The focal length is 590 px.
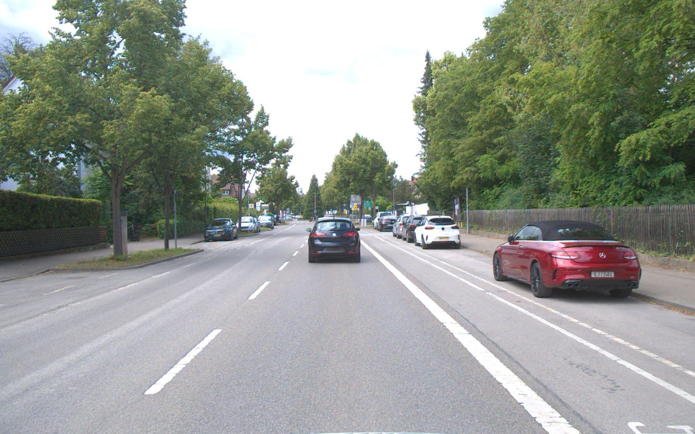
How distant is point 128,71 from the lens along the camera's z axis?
19.9 m

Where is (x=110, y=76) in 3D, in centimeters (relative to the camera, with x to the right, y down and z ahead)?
(-804, -454, 2014)

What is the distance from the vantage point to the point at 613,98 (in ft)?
57.6

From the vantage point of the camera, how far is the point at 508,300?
10881 mm

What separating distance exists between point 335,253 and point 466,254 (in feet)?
22.4

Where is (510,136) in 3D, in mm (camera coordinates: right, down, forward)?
(7684, -3623, 27827)

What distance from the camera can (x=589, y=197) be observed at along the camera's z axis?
66.3ft

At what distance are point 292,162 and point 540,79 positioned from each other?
31.9 metres

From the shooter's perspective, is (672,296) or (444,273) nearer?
(672,296)

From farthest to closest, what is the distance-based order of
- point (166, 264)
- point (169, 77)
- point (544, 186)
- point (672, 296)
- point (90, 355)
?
point (544, 186), point (166, 264), point (169, 77), point (672, 296), point (90, 355)

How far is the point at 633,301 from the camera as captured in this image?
10.7 metres

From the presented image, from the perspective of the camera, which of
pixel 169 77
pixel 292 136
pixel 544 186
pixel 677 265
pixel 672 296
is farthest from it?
pixel 292 136

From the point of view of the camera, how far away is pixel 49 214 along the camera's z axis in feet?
77.3

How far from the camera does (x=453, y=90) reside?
41.8 metres

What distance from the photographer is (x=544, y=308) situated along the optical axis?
32.3ft

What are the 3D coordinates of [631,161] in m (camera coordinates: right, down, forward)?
(8.45, -1.59, 17.56)

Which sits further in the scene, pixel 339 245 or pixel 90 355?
pixel 339 245

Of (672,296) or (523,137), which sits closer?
(672,296)

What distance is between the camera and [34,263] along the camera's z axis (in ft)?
67.8

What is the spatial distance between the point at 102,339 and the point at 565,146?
16324 millimetres

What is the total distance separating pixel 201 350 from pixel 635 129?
50.3 feet

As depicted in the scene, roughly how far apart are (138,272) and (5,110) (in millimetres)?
6772

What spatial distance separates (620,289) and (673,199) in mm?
5525
